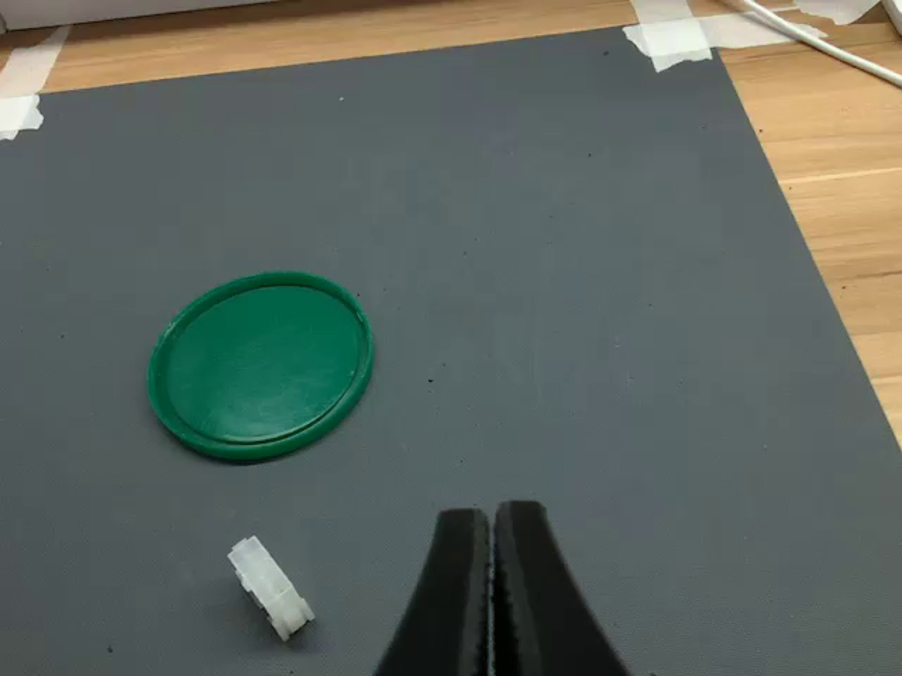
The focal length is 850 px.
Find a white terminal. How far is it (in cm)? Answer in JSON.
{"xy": [269, 586], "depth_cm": 25.7}
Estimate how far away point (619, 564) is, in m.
0.268
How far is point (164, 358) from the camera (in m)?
0.335
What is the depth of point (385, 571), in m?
0.275
